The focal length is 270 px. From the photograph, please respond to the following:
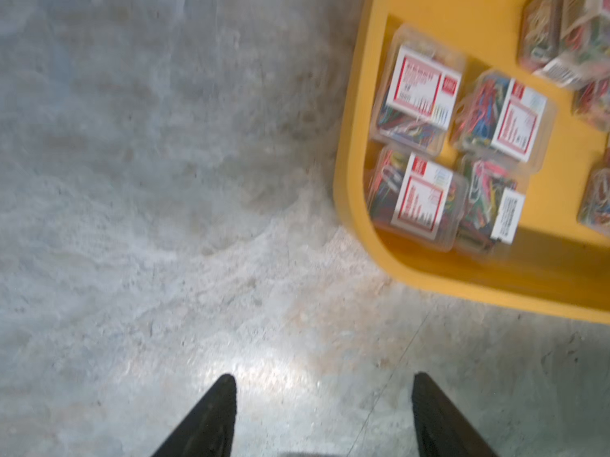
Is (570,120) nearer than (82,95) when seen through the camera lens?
No

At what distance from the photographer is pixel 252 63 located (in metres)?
0.175

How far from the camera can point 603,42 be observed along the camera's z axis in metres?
0.172

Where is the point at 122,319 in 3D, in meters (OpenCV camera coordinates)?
(-0.108, 0.051, 0.171)

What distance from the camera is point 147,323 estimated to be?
6.85 inches

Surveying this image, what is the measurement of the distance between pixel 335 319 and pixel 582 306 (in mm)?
160

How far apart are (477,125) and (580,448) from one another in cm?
34.3

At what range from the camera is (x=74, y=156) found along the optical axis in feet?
0.525

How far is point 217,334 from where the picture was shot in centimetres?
18.3

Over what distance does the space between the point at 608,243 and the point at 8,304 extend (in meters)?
0.472

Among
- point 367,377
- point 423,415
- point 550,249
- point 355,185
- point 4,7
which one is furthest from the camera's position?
point 550,249

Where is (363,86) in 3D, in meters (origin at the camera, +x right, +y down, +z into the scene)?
(0.023, -0.052, 0.106)

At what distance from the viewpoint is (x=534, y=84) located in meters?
0.217

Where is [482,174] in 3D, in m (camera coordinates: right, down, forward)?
(0.132, -0.037, 0.193)

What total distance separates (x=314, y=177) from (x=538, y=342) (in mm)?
262

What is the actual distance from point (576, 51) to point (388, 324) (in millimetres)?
231

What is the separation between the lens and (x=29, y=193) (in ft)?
0.516

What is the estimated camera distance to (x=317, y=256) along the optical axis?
0.193 metres

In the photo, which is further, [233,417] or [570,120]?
[570,120]

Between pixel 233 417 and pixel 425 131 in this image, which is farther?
pixel 425 131

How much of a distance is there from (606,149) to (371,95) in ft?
0.954

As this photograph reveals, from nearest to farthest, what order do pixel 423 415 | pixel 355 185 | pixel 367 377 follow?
pixel 423 415, pixel 355 185, pixel 367 377

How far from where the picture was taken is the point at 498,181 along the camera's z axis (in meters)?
0.194
